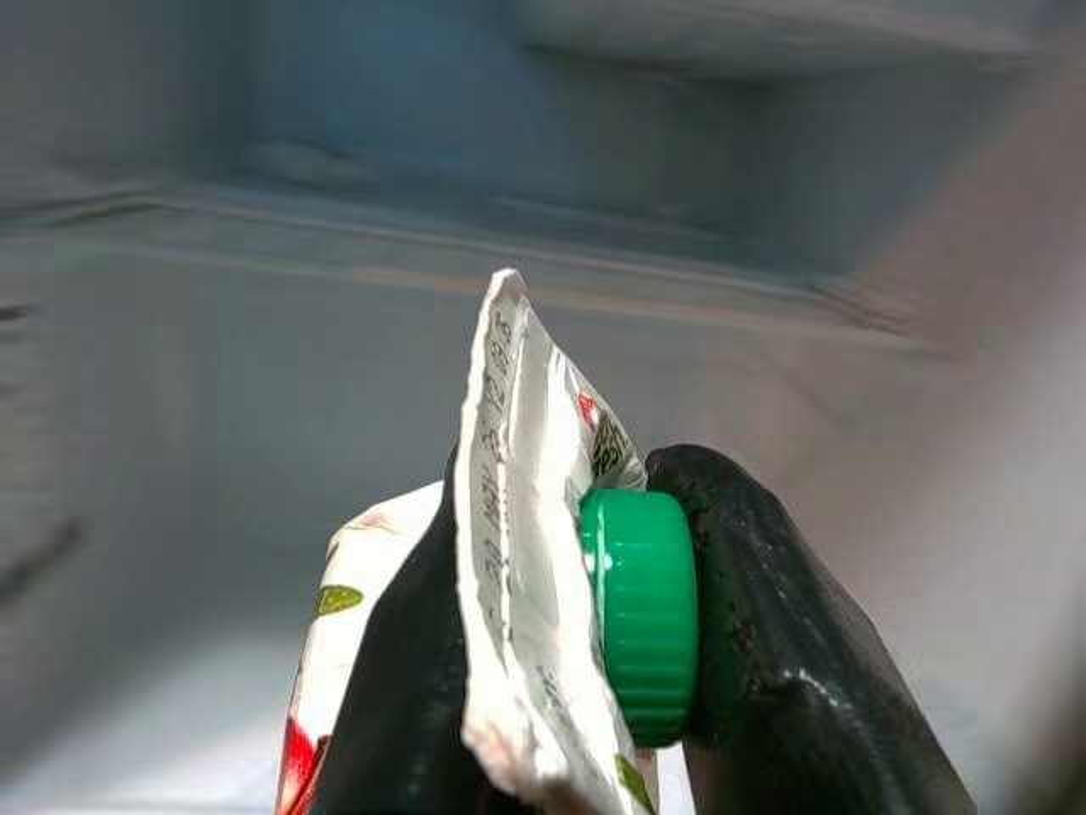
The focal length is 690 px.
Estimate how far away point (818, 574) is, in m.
0.065
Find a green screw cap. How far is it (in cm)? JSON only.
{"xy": [643, 615], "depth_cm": 6.7}
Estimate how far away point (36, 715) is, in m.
0.259
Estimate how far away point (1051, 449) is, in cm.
21.0
